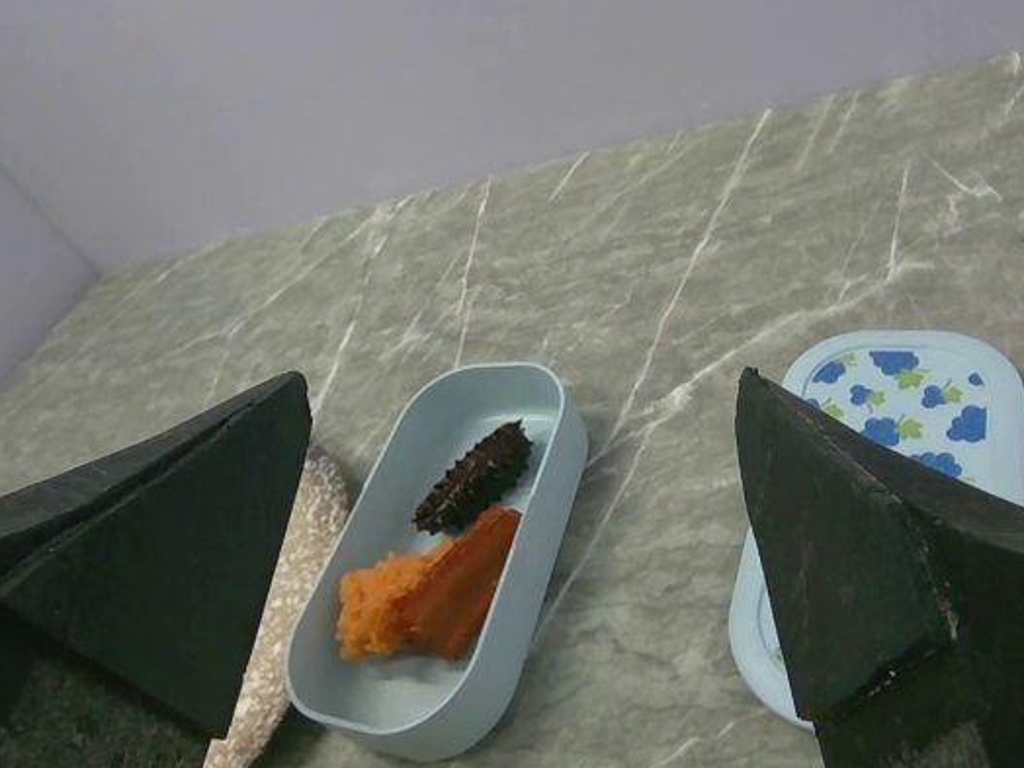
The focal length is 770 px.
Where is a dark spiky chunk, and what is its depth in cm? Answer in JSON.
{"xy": [475, 475], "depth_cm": 38.7}
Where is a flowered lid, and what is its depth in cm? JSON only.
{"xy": [901, 421], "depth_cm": 33.4}
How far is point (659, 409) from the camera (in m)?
0.408
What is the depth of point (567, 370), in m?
0.460
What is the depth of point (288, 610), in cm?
39.9
